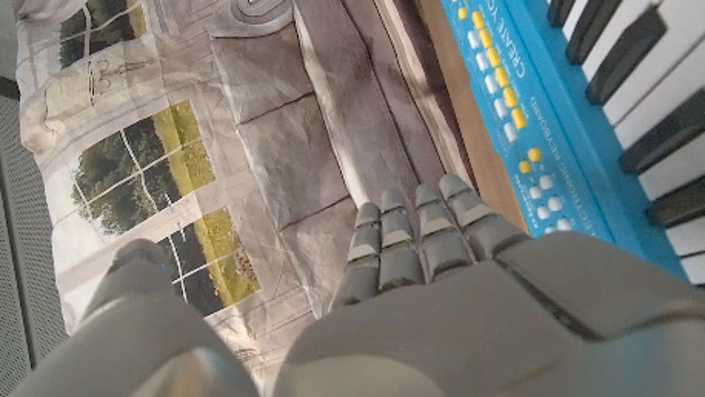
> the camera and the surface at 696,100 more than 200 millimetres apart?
No
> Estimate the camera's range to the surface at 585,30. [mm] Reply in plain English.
Approximately 133 millimetres.
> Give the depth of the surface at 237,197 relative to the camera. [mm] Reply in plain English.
586 millimetres from the camera.
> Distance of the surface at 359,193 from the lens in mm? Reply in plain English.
Looks like 615 millimetres.
